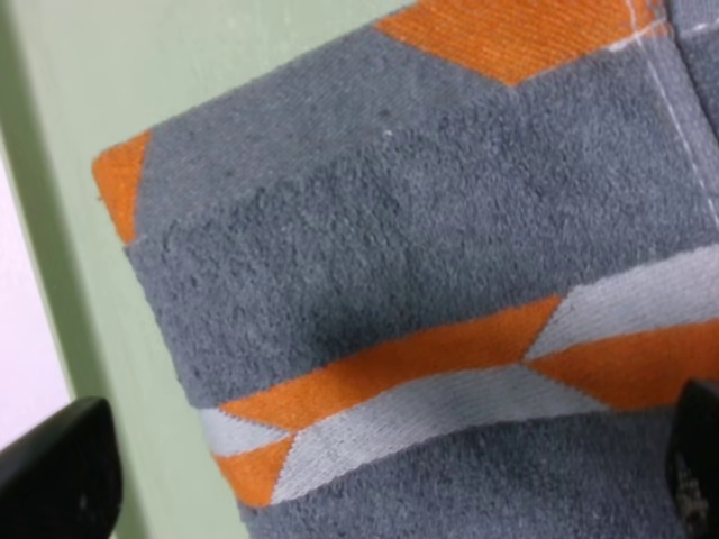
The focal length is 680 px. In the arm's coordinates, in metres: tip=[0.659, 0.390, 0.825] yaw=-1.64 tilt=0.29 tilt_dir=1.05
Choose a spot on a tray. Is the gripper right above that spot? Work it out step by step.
Tray: at (63, 224)
Spot straight below the gripper: (431, 338)
Offset right in the image ≈ -0.131 m
Offset up in the image ≈ 0.017 m
Image right, in the arm's axes = (cos(yaw), sin(yaw)) = (cos(-1.64), sin(-1.64)) = (-0.069, -0.998)
Image up, in the arm's axes = (-sin(yaw), cos(yaw)) = (0.998, -0.069)
Move = offset right · image right + offset up · image up = -0.131 · (-0.069, -0.998) + 0.017 · (0.998, -0.069) = (0.026, 0.130) m
New position = tip + move = (0.659, 0.390) + (0.026, 0.130) = (0.685, 0.520) m
Length of the move = √(0.026² + 0.130²) = 0.133 m
Lined up (within 0.02 m)? 0.133 ≥ 0.02, so no
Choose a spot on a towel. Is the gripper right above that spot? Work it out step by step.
Towel: at (426, 258)
Spot straight below the gripper: (431, 338)
Offset right in the image ≈ -0.002 m
Offset up in the image ≈ 0.022 m
Image right, in the arm's axes = (cos(yaw), sin(yaw)) = (cos(-1.64), sin(-1.64)) = (-0.069, -0.998)
Image up, in the arm's axes = (-sin(yaw), cos(yaw)) = (0.998, -0.069)
Move = offset right · image right + offset up · image up = -0.002 · (-0.069, -0.998) + 0.022 · (0.998, -0.069) = (0.022, 0.000) m
New position = tip + move = (0.659, 0.390) + (0.022, 0.000) = (0.681, 0.390) m
Length of the move = √(0.022² + 0.000²) = 0.022 m
Lined up (within 0.02 m)? 0.022 ≥ 0.02, so no
